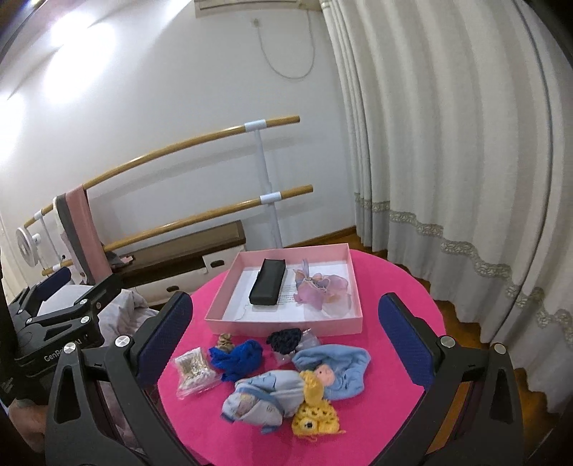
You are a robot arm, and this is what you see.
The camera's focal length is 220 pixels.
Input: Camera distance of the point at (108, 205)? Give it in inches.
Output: That's 55.5 inches.
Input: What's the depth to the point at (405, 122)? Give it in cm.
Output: Depth: 103.7 centimeters.
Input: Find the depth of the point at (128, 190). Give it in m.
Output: About 1.427 meters.
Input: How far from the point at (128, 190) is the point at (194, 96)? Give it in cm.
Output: Around 89.1 centimeters.
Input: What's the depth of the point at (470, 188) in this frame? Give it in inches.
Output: The point at (470, 188) sits about 28.8 inches away.
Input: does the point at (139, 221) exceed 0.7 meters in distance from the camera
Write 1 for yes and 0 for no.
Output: 1
